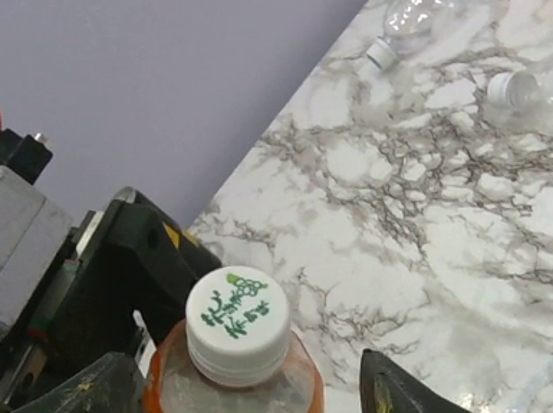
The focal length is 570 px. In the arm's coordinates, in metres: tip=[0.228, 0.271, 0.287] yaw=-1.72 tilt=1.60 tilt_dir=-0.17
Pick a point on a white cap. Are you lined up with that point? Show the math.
White cap: at (239, 317)
Where the gripper would land if lowered straight down: (243, 367)
Error right in the picture ≈ 0.001 m
Error up in the picture ≈ 0.014 m
Picture right, in the arm's axes = (cos(yaw), sin(yaw)) = (cos(-1.72), sin(-1.72)) = (-0.149, -0.989)
Picture up, in the arm's axes = (-sin(yaw), cos(yaw)) = (0.989, -0.149)
Move = error right · picture right + error up · picture up = 0.001 · (-0.149, -0.989) + 0.014 · (0.989, -0.149) = (0.014, -0.003) m
New position = tip + move = (0.228, 0.271) + (0.014, -0.003) = (0.242, 0.268) m
Distance to move = √(0.014² + (-0.003)²) = 0.014 m
Lined up (within 0.02 m)? 0.014 < 0.02, so yes
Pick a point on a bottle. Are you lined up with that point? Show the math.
Bottle: at (236, 386)
Where the gripper would land if lowered straight down: (243, 367)
Error right in the picture ≈ -0.013 m
Error up in the picture ≈ 0.006 m (as if seen from straight overhead; perspective puts the point's pixel below the landing spot)
Picture right, in the arm's axes = (cos(yaw), sin(yaw)) = (cos(-1.72), sin(-1.72)) = (-0.149, -0.989)
Picture up, in the arm's axes = (-sin(yaw), cos(yaw)) = (0.989, -0.149)
Move = error right · picture right + error up · picture up = -0.013 · (-0.149, -0.989) + 0.006 · (0.989, -0.149) = (0.008, 0.012) m
New position = tip + move = (0.228, 0.271) + (0.008, 0.012) = (0.236, 0.283) m
Distance to move = √(0.008² + 0.012²) = 0.014 m
Lined up (within 0.02 m)? 0.014 < 0.02, so yes
